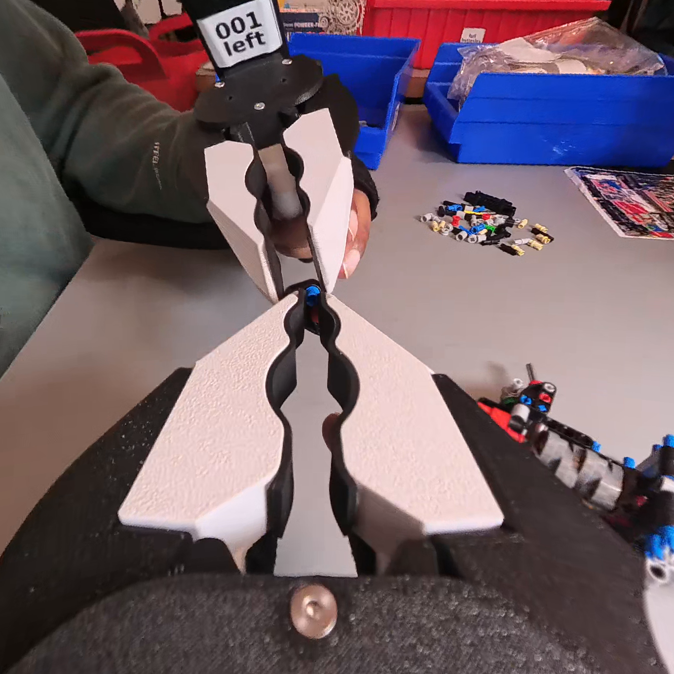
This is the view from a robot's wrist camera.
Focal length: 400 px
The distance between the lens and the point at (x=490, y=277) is 33.5 centimetres.
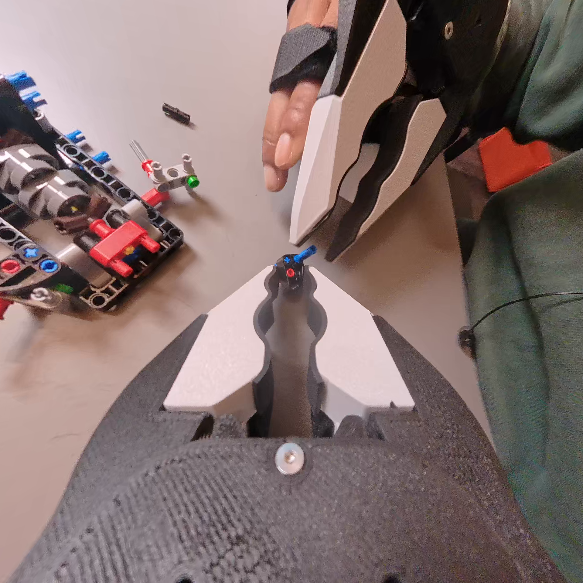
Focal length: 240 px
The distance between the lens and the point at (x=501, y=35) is 20.3 centimetres.
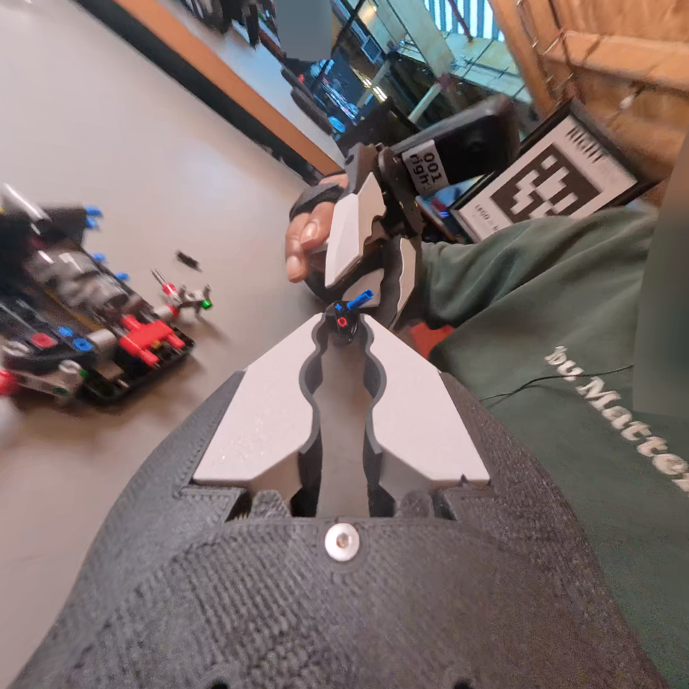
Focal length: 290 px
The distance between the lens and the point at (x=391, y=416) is 7.9 centimetres.
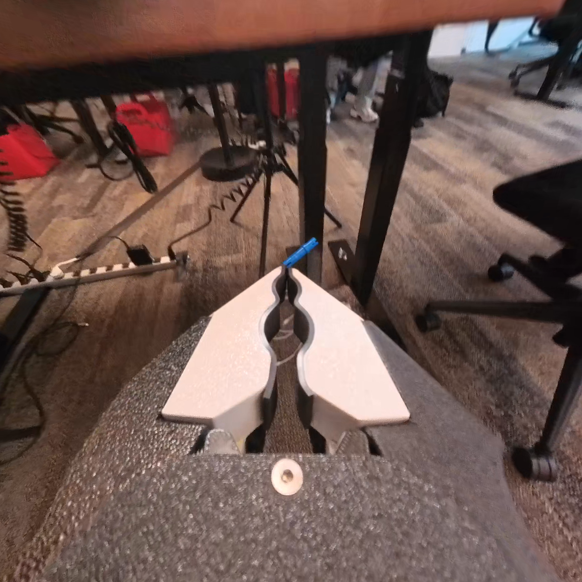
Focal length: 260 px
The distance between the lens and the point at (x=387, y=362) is 7.9 centimetres.
